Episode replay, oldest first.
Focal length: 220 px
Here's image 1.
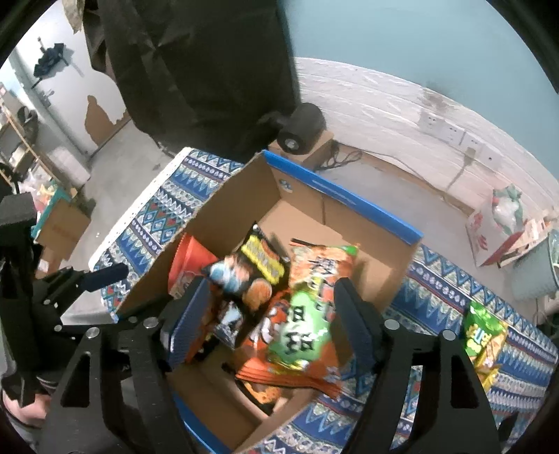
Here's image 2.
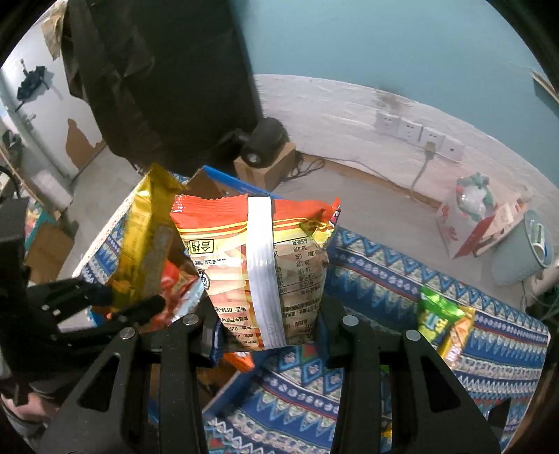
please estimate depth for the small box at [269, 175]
86.1 centimetres
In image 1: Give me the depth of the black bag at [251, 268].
23.0 centimetres
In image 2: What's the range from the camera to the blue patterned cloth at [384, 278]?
28.3 centimetres
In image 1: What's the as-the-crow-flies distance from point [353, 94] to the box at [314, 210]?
62.3 centimetres
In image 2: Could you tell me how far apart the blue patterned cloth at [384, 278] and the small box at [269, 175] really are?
66.8 centimetres
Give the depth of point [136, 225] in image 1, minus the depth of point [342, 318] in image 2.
34.3 centimetres
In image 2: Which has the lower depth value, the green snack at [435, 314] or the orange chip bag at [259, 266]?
The orange chip bag
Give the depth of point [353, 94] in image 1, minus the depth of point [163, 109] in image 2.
13.1 centimetres
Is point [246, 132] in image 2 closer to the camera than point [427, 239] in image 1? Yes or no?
No
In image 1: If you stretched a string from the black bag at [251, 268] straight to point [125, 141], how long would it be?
200.2 centimetres
